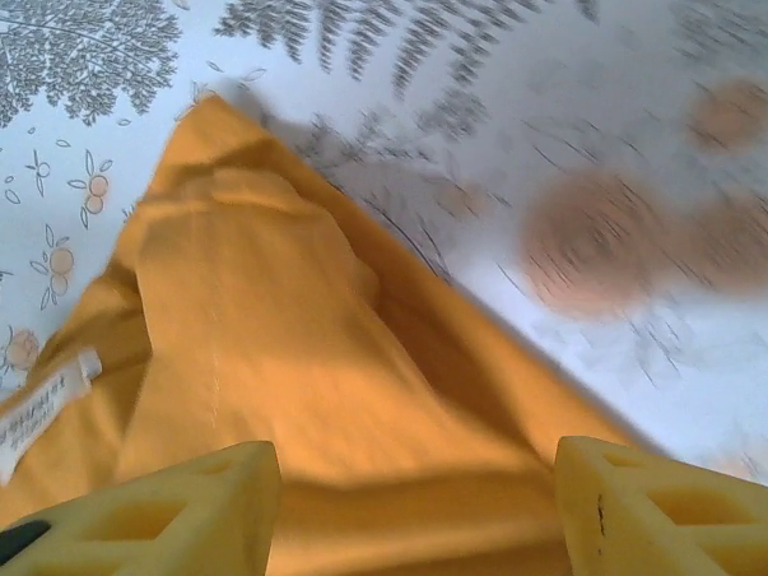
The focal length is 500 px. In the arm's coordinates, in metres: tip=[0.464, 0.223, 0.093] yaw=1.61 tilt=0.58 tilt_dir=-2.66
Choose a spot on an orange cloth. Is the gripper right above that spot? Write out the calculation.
Orange cloth: pixel (252, 310)
Where the gripper would land: (464, 408)
Error right in the picture ≈ -0.054 m
Error up in the picture ≈ 0.029 m
Picture right, in the arm's axes = (cos(yaw), sin(yaw)) = (cos(1.61), sin(1.61)) = (-0.039, 0.999)
Picture up, in the arm's axes = (-sin(yaw), cos(yaw)) = (-0.999, -0.039)
Move = error right · picture right + error up · picture up = -0.054 · (-0.039, 0.999) + 0.029 · (-0.999, -0.039) = (-0.027, -0.055) m
New position = tip + move = (0.464, 0.223) + (-0.027, -0.055) = (0.437, 0.168) m
Distance to move = √((-0.027)² + (-0.055)²) = 0.061 m
Lined up (within 0.02 m)? 0.061 ≥ 0.02, so no
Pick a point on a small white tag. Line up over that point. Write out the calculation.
Small white tag: pixel (23, 424)
Where the gripper would land: (464, 408)
Error right in the picture ≈ -0.131 m
Error up in the picture ≈ -0.005 m
Picture right, in the arm's axes = (cos(yaw), sin(yaw)) = (cos(1.61), sin(1.61)) = (-0.039, 0.999)
Picture up, in the arm's axes = (-sin(yaw), cos(yaw)) = (-0.999, -0.039)
Move = error right · picture right + error up · picture up = -0.131 · (-0.039, 0.999) + (-0.005) · (-0.999, -0.039) = (0.010, -0.131) m
New position = tip + move = (0.464, 0.223) + (0.010, -0.131) = (0.474, 0.092) m
Distance to move = √(0.010² + (-0.131)²) = 0.131 m
Lined up before moving (within 0.02 m)? 0.131 ≥ 0.02, so no
